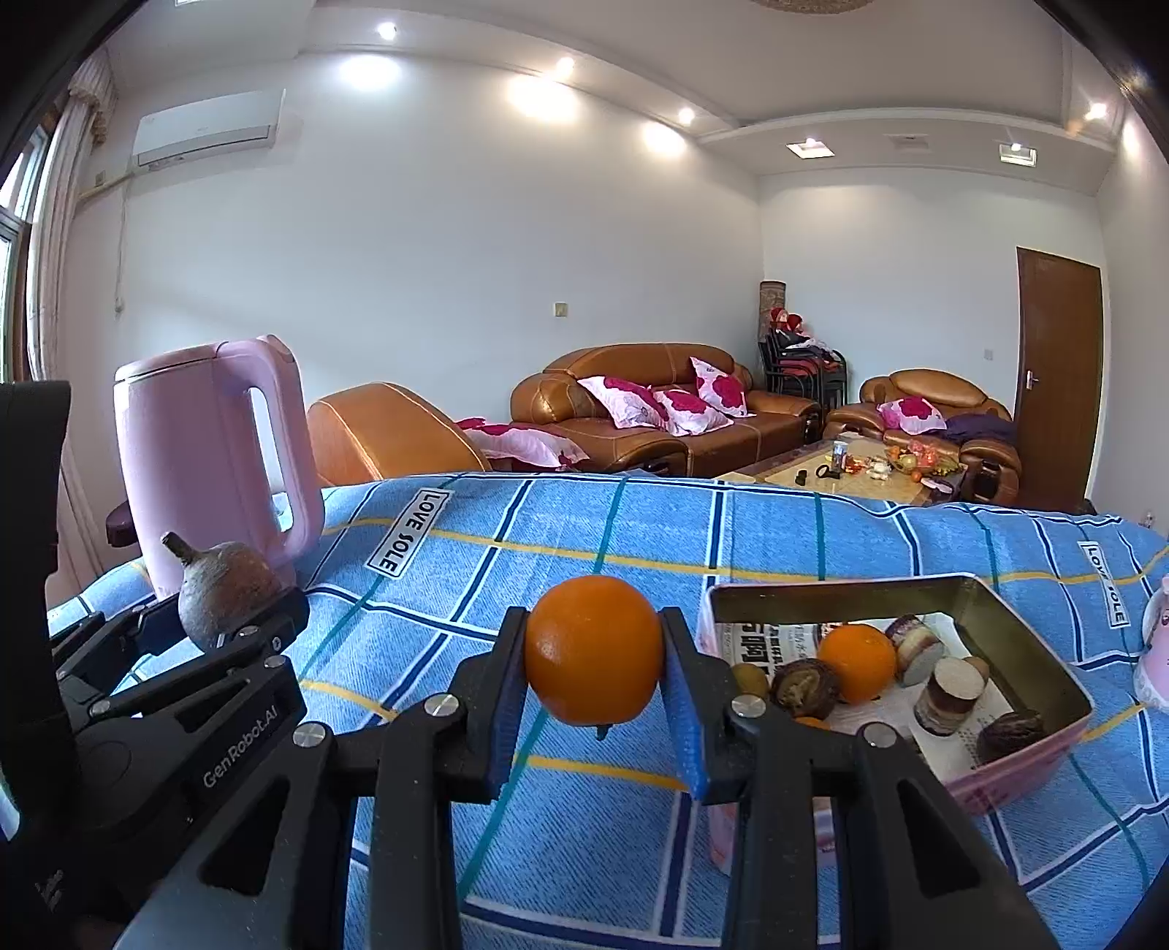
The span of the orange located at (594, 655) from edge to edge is three centimetres.
